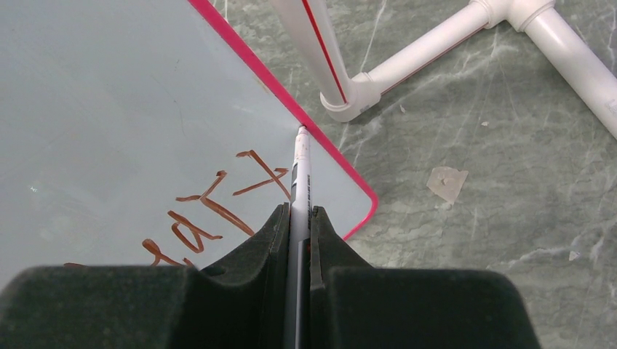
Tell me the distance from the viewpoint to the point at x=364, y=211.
Approx. 282 mm
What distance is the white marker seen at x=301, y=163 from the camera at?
Approx. 160 mm
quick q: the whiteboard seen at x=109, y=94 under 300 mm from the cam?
Yep
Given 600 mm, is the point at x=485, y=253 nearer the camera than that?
Yep
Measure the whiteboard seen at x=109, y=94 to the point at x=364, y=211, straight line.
Approx. 210 mm
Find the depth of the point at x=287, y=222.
Approx. 121 mm
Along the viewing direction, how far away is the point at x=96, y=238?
Approx. 178 mm
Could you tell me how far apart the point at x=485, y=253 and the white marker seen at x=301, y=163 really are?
Approx. 215 mm
